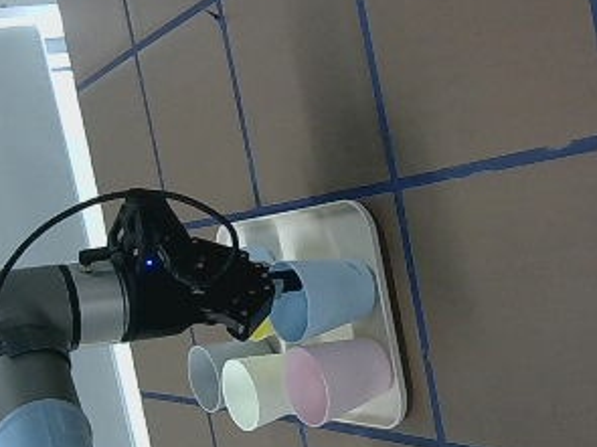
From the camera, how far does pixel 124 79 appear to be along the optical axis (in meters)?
1.269

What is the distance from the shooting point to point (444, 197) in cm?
78.4

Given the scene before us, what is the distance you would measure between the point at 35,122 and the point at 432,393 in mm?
1976

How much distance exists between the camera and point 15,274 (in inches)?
28.56

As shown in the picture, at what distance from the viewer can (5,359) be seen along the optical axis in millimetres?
676

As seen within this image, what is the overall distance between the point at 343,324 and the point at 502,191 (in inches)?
8.79

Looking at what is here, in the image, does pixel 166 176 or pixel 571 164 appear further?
pixel 166 176

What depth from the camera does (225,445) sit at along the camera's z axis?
1218 mm

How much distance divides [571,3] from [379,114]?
0.735 feet

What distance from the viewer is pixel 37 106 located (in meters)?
2.581

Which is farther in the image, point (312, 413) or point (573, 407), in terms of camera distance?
point (312, 413)

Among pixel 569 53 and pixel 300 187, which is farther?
pixel 300 187

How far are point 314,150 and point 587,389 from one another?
1.192 ft

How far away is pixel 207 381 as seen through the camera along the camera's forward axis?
1.058 metres

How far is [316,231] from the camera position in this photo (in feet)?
3.105

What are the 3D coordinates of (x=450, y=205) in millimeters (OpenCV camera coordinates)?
(124, -14, 781)

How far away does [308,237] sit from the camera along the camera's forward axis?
95.9 cm

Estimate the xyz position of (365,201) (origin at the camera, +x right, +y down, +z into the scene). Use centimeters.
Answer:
(6.1, -2.0, 87.4)

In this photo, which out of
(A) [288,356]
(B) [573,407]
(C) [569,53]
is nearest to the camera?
(C) [569,53]

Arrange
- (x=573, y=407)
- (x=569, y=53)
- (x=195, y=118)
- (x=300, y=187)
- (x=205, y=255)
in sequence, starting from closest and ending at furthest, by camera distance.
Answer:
(x=569, y=53) < (x=573, y=407) < (x=205, y=255) < (x=300, y=187) < (x=195, y=118)

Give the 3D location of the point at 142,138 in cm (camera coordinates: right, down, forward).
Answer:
(-20.8, -11.3, 125.4)

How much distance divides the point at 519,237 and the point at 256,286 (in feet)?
0.746

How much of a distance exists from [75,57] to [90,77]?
5.2 centimetres
